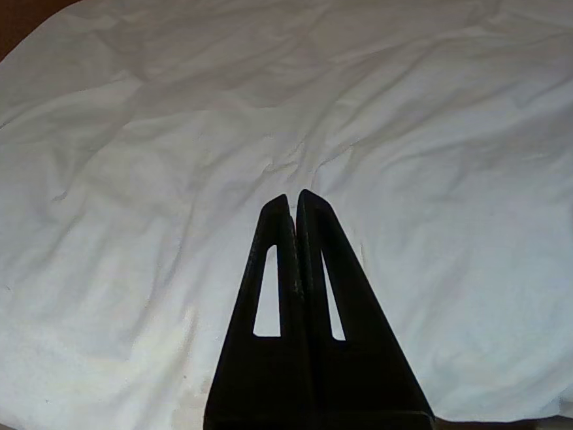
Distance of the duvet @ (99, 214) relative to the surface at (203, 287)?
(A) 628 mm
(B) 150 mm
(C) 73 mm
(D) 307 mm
B
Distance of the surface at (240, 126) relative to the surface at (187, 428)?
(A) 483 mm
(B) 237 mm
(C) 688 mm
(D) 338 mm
D
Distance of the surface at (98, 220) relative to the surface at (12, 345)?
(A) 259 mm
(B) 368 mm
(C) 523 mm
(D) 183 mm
D
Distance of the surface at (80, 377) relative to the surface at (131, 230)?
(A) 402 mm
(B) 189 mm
B
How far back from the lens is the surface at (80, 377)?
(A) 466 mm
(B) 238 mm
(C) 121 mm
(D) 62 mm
A
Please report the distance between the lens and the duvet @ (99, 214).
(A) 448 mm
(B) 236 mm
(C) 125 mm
A
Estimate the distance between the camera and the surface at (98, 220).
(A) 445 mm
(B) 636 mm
A
